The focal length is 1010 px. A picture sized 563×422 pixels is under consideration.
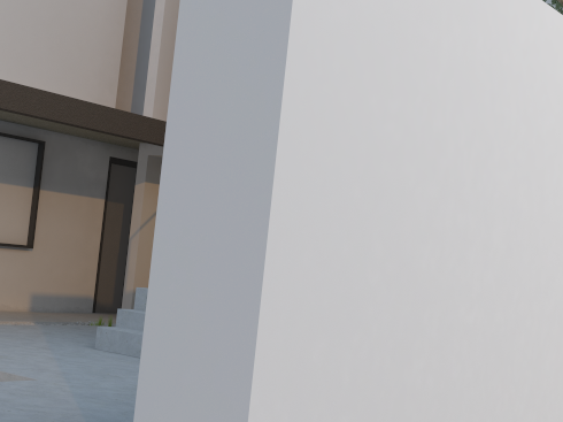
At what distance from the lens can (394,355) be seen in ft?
12.8

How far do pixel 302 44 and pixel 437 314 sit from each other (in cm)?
143

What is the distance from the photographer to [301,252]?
336cm

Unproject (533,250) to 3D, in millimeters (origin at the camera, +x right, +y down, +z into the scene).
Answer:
(1239, 192, 4978)

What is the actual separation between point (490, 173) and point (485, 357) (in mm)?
834

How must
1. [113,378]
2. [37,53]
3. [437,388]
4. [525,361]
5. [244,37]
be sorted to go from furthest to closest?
[37,53] → [113,378] → [525,361] → [437,388] → [244,37]

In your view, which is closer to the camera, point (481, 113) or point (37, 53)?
point (481, 113)

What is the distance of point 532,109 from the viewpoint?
15.9 feet

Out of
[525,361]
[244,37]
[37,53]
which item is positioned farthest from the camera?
[37,53]

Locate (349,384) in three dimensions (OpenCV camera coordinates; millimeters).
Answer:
(247, 627, 3659)

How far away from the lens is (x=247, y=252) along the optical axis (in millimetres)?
3247

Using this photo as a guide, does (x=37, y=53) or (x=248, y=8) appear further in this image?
(x=37, y=53)

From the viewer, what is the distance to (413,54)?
3.89 meters

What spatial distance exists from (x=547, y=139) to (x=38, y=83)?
8.28 meters

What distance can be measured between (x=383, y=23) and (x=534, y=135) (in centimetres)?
151

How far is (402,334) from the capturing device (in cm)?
395

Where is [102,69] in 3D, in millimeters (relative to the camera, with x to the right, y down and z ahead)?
(-2267, -1793, 12899)

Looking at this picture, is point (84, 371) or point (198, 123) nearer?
point (198, 123)

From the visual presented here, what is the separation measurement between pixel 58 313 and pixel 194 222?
30.7 ft

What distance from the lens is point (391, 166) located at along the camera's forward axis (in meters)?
3.81

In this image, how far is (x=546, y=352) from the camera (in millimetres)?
5191

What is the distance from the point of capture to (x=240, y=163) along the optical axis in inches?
130

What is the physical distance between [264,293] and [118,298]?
1047 cm
